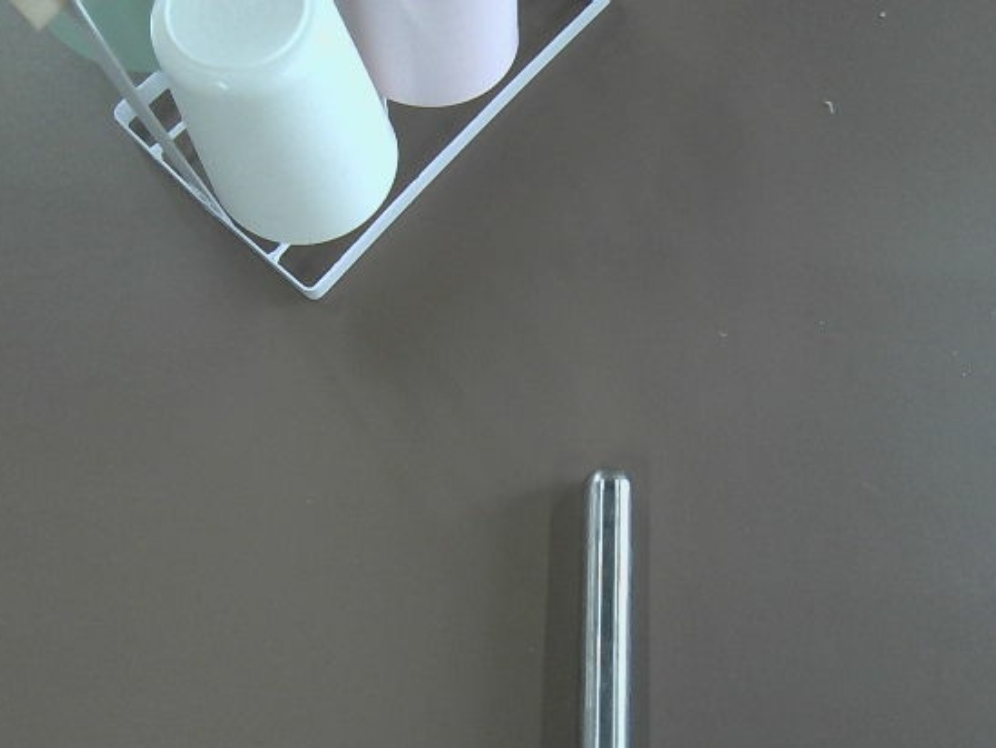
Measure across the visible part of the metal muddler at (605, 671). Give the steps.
Real span ≈ 2.1 cm
Edges: (584, 671), (629, 672)
Span in the image = √((629 − 584)² + (672 − 671)²) = 45 px
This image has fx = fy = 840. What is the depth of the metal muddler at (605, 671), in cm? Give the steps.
Distance from the camera = focal length × real span / span in the image = 840 × 2.1 / 45 = 39.2 cm
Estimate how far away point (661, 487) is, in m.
0.412
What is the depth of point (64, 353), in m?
0.400
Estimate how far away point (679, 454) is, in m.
0.415
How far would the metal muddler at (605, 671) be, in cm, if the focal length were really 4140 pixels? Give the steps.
Distance from the camera = focal length × real span / span in the image = 4140 × 2.1 / 45 = 193.2 cm
